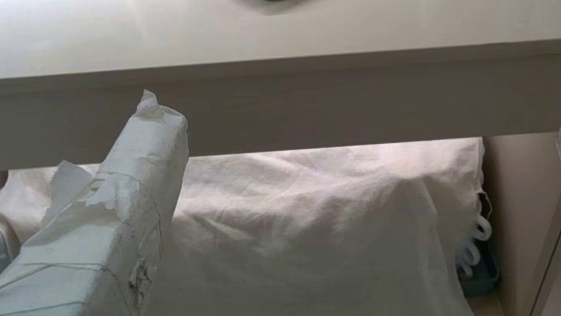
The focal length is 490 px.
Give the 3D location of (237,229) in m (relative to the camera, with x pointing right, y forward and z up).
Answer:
(-0.060, 0.727, -0.103)

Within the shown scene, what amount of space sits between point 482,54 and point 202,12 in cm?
26.4

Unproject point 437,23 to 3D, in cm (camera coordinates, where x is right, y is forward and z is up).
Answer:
(13.7, 41.4, 11.7)

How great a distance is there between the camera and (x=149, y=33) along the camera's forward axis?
464 millimetres

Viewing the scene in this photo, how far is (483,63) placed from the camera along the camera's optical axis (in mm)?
394

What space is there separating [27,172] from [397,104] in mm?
636

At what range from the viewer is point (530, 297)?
25.18 inches

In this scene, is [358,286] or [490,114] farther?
[358,286]

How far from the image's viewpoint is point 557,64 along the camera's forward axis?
1.288ft

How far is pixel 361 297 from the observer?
717 millimetres

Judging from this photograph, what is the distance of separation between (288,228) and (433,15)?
0.38m

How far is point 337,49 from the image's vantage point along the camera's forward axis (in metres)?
0.40

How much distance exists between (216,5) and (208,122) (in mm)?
126

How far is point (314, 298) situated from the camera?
0.73 meters

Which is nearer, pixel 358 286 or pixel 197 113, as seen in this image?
pixel 197 113

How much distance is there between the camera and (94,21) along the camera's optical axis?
0.50 meters

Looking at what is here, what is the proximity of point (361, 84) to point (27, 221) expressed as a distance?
581mm

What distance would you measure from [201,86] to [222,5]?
113 mm

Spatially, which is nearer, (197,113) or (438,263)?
(197,113)

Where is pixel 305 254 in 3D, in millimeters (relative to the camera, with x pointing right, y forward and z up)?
(39, 715, -139)

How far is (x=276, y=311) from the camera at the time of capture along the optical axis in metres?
0.75
